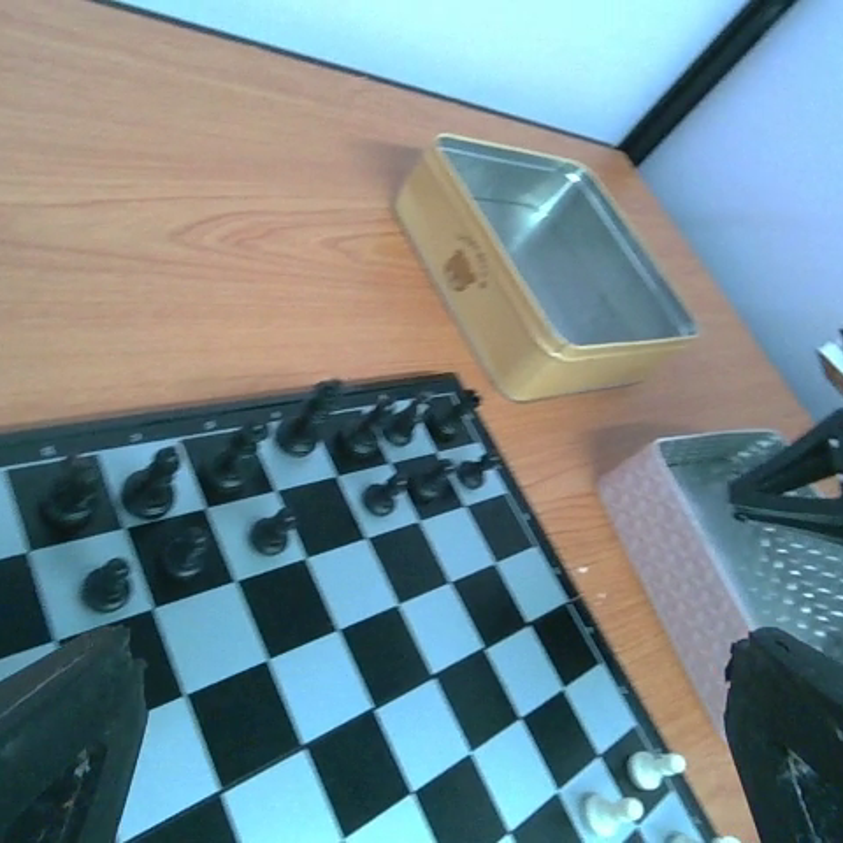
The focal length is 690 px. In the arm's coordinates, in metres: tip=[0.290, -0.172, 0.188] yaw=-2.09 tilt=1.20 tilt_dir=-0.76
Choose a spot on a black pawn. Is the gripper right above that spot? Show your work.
Black pawn: pixel (148, 490)
Spot straight below the gripper: (149, 839)
Offset right in the image ~ -0.031 m
Offset up in the image ~ 0.104 m
Image right, in the arm's axes = (cos(yaw), sin(yaw)) = (cos(-2.09), sin(-2.09)) = (-0.496, -0.868)
Image up, in the arm's axes = (-sin(yaw), cos(yaw)) = (0.868, -0.496)
Move = offset right * image right + offset up * image up = -0.031 * (-0.496, -0.868) + 0.104 * (0.868, -0.496) = (0.106, -0.025) m
Target = tip + move = (0.290, -0.172) + (0.106, -0.025) = (0.396, -0.197) m
Distance to move = sqrt(0.106**2 + (-0.025)**2) = 0.109 m
Lined up (within 0.02 m)? 0.109 >= 0.02, so no
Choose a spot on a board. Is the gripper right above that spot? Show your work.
Board: pixel (399, 677)
Spot straight below the gripper: (149, 839)
Offset right in the image ~ 0.082 m
Offset up in the image ~ 0.063 m
Image right, in the arm's axes = (cos(yaw), sin(yaw)) = (cos(-2.09), sin(-2.09)) = (-0.496, -0.868)
Image up, in the arm's axes = (-sin(yaw), cos(yaw)) = (0.868, -0.496)
Move = offset right * image right + offset up * image up = 0.082 * (-0.496, -0.868) + 0.063 * (0.868, -0.496) = (0.014, -0.102) m
Target = tip + move = (0.290, -0.172) + (0.014, -0.102) = (0.304, -0.274) m
Distance to move = sqrt(0.014**2 + (-0.102)**2) = 0.103 m
Lined up (within 0.02 m)? 0.103 >= 0.02, so no
